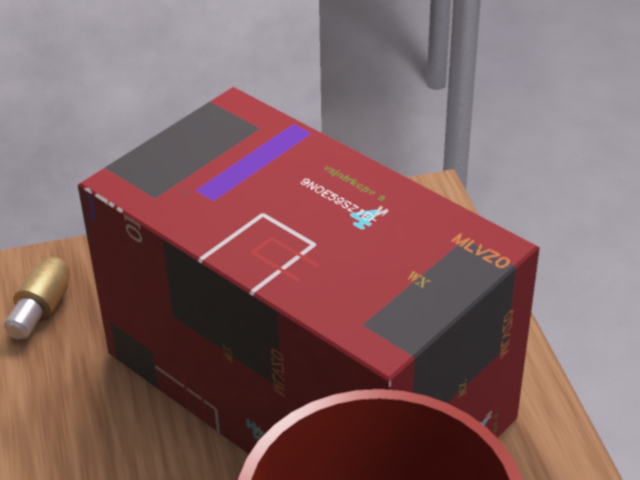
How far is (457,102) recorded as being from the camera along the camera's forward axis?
1.382 meters

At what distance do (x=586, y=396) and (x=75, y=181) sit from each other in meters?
0.750

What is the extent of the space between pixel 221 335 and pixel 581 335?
1123 millimetres

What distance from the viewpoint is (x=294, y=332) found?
367 mm

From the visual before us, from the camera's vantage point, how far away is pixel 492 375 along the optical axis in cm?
40.2

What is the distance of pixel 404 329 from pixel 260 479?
65mm

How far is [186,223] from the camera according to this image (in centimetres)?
39.5

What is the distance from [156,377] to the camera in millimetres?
446

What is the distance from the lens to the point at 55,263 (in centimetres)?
48.0

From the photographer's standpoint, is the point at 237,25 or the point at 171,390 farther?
the point at 237,25

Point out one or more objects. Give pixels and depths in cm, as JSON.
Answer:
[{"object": "box", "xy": [299, 275], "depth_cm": 37.7}]

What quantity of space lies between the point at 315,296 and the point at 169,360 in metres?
0.083

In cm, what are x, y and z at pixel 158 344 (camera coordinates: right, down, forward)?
(-5.4, 3.5, 43.1)

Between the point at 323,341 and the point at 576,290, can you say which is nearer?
the point at 323,341

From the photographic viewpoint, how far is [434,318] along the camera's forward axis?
36.3cm

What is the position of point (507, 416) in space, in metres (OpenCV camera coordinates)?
(0.062, 0.059, 0.429)

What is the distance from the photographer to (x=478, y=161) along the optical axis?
170.9 centimetres

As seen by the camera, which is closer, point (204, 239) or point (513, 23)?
point (204, 239)
